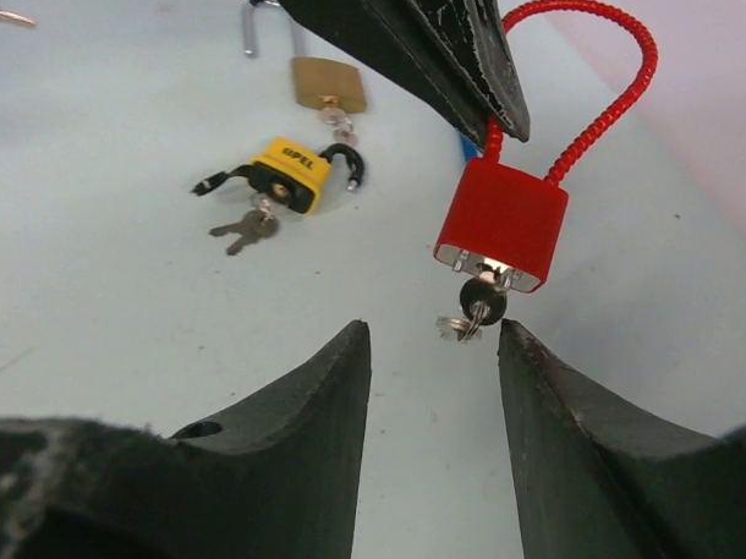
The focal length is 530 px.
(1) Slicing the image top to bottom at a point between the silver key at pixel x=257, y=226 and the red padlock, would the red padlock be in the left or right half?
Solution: Right
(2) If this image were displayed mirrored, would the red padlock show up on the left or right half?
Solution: Left
